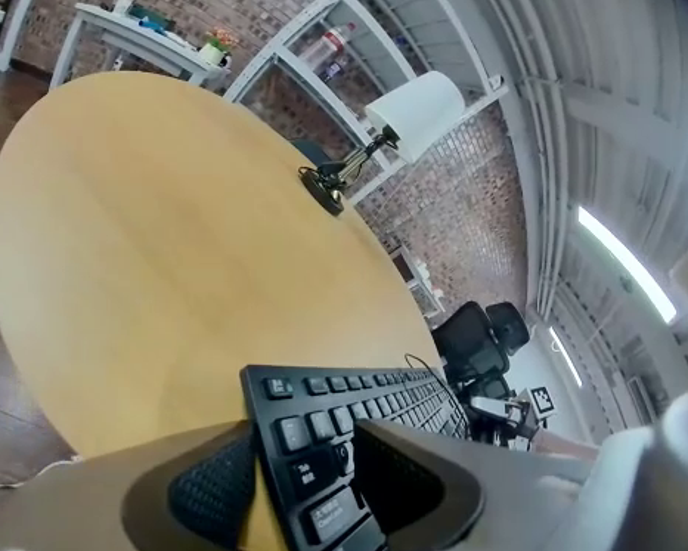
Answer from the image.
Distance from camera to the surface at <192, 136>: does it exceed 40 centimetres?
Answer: no
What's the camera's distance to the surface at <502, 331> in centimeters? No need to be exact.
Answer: 127 centimetres
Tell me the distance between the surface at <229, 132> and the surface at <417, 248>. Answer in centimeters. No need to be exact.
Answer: 267 centimetres
